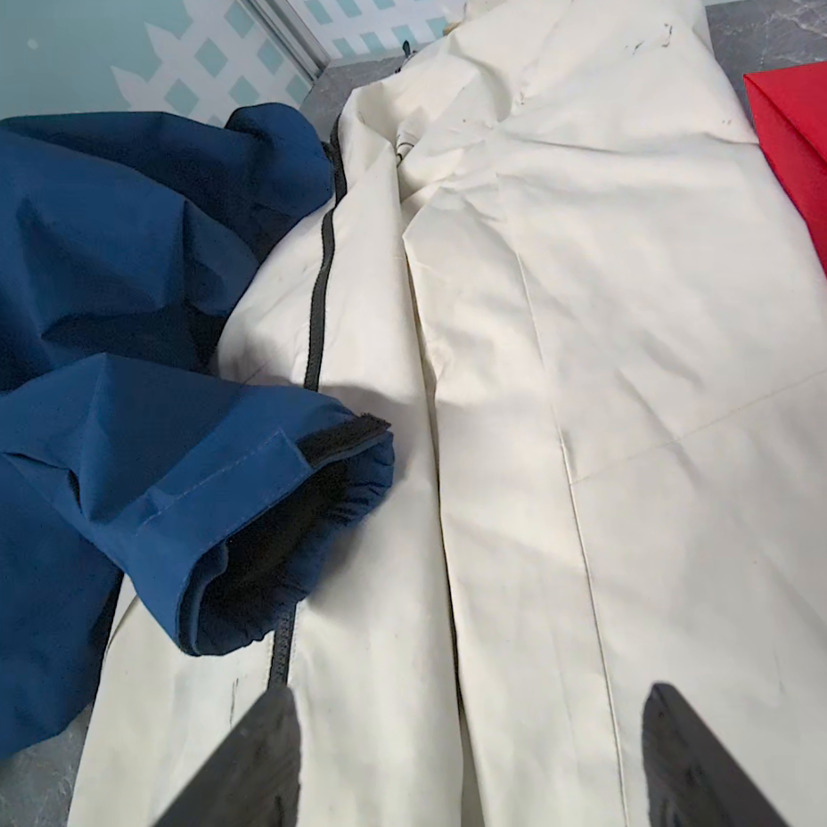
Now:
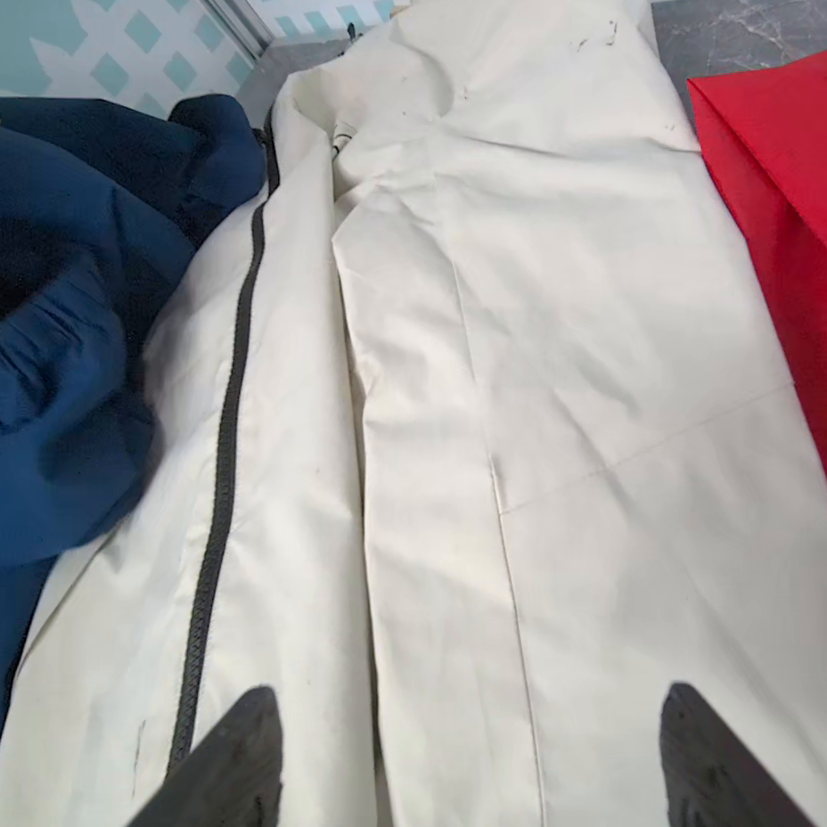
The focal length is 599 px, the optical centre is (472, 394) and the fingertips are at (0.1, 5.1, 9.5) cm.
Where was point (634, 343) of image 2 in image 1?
[697, 324]
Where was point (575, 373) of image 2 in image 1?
[640, 353]
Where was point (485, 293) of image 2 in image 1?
[549, 282]
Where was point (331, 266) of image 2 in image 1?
[402, 262]
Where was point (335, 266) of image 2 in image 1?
[406, 260]
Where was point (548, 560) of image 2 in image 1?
[618, 526]
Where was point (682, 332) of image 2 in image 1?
[745, 312]
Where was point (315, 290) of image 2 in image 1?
[386, 284]
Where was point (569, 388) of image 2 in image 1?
[634, 367]
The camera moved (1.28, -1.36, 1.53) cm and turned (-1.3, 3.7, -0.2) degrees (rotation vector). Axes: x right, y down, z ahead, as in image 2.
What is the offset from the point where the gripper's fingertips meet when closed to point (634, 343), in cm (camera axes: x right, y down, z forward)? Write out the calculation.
Same point in image 1: (697, 324)
Lens distortion: small
With the camera's turn undone = (697, 324) rotated by (1.3, -3.7, 0.2) degrees = (655, 313)
Parallax in y = 313 - 343 = -30 px
Pixels from centre = 313 - 394 = -81 px
Depth = (focal length · move down - pixels from centre · move ahead) / parallax = (599 · (-1.36) - (-81) · 1.53) / (-30) = (-814.64 - (-123.93)) / (-30) = -690.71 / (-30) = 23.0 cm
Right of the camera ≈ 6.2 cm
Down from the camera ≈ -1.8 cm
From the fingertips = (right, down, depth) - fingertips = (6.2, -1.8, 23.0) - (0.1, 5.1, 9.5) = (6.1, -6.9, 13.5) cm
Between the fingers? no
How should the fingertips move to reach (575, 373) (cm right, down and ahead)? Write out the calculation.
Same point in image 1: (640, 353)
Lens distortion: small
With the camera's turn undone = (640, 353) rotated by (1.3, -3.7, 0.2) degrees = (599, 341)
Parallax in y = 341 - 373 = -32 px
Pixels from centre = 341 - 394 = -53 px
Depth = (focal length · move down - pixels from centre · move ahead) / parallax = (599 · (-1.36) - (-53) · 1.53) / (-32) = (-814.64 - (-81.09)) / (-32) = -733.55 / (-32) = 22.9 cm
Right of the camera = (x - centre x) · depth / focal length = (575 - 472) · 22.9 / 599 = 3.9 cm
Down from the camera = (y - centre y) · depth / focal length = (373 - 394) · 22.9 / 599 = -0.8 cm
From the fingertips = (right, down, depth) - fingertips = (3.9, -0.8, 22.9) - (0.1, 5.1, 9.5) = (3.8, -5.9, 13.4) cm
Between the fingers? no
